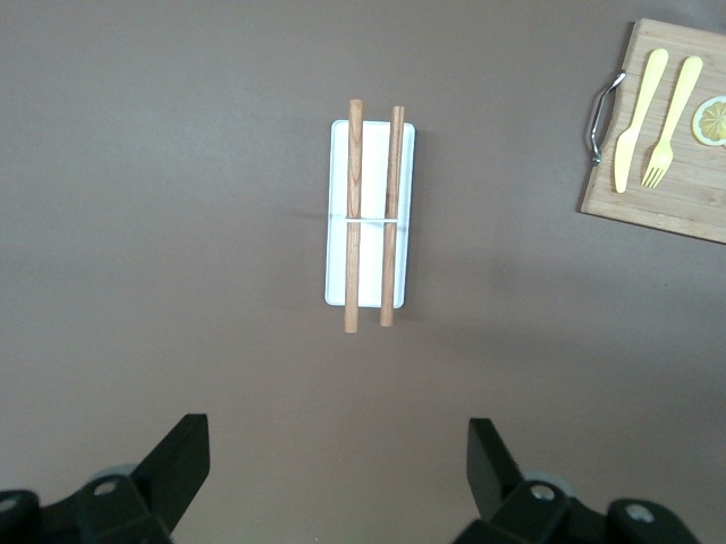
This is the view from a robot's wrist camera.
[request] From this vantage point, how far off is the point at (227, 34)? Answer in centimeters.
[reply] Estimated at 54.4 cm.
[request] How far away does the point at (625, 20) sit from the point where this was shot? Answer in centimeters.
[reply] Somewhere near 54.1 cm.
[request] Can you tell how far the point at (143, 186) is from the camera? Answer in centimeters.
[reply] The camera is 57.4 cm from the point at (143, 186).
